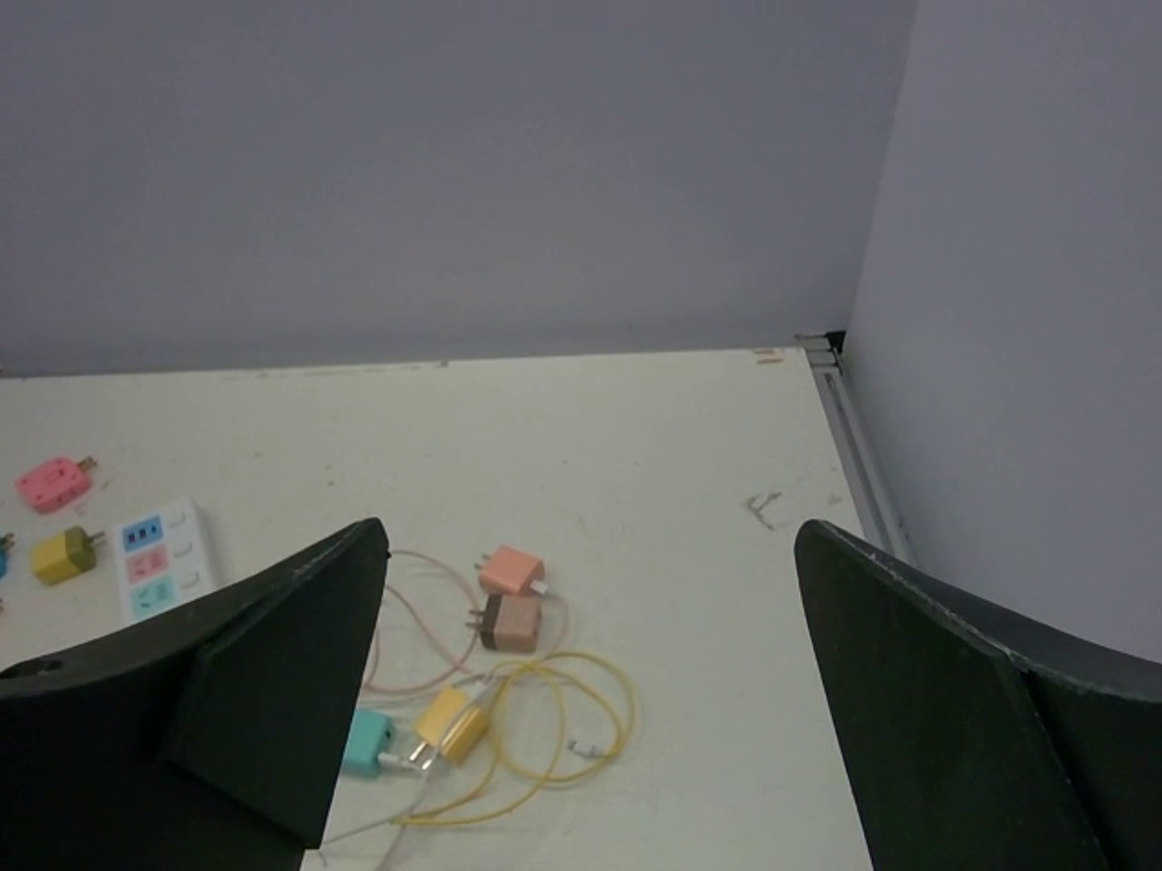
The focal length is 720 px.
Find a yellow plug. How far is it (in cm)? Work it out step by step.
Location: (454, 721)
Edge pixels: (421, 764), (484, 685)
Apparent size = √((484 − 421)² + (764 − 685)²) = 101 px
Actual size ≈ 7.4 cm
Distance from the camera = focal length × actual size / apparent size = 720 × 7.4 / 101 = 52.8 cm
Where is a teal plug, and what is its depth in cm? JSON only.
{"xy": [373, 730], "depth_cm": 52.7}
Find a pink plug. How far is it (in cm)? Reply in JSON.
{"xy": [59, 479], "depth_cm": 76.0}
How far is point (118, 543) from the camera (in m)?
0.667
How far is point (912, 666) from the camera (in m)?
0.094
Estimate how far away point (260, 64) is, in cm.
69.1
